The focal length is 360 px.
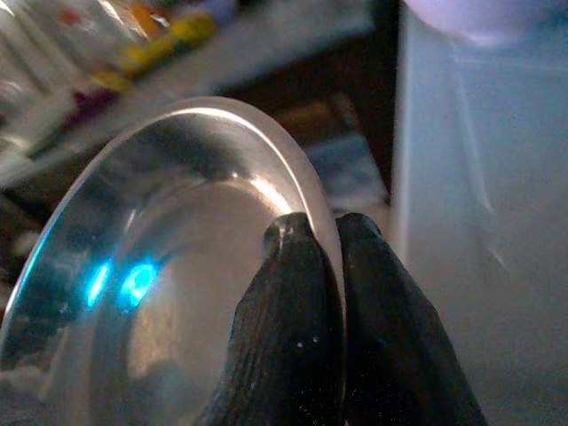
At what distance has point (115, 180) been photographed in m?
0.169

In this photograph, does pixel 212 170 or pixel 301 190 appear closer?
pixel 301 190

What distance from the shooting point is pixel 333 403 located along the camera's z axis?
0.211 ft

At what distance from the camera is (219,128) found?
12.7 centimetres

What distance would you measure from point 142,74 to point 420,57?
0.833m

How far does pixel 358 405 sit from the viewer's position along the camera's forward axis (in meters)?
0.063

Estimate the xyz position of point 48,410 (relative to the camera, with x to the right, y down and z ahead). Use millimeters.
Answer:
(-101, 86, 154)

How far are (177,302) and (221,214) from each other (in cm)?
4.1

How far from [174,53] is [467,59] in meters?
0.812

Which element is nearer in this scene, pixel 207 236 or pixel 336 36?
pixel 207 236

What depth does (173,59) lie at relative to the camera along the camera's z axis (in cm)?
88.3

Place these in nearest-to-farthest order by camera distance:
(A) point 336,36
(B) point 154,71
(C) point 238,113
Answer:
(C) point 238,113
(A) point 336,36
(B) point 154,71

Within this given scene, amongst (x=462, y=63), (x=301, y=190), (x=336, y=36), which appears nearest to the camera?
(x=301, y=190)

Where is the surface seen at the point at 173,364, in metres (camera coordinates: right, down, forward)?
(-0.043, 0.060, 0.139)

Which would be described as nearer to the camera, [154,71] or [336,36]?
[336,36]

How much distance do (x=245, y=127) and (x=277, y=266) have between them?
5.7cm

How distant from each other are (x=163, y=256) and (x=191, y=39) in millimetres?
829

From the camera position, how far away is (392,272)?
0.222 ft

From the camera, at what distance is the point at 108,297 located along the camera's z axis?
0.179 meters

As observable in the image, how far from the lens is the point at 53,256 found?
0.174m

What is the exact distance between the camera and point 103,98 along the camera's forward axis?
2.751 ft

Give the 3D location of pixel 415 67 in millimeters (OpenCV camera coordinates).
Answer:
(92, -99, 250)
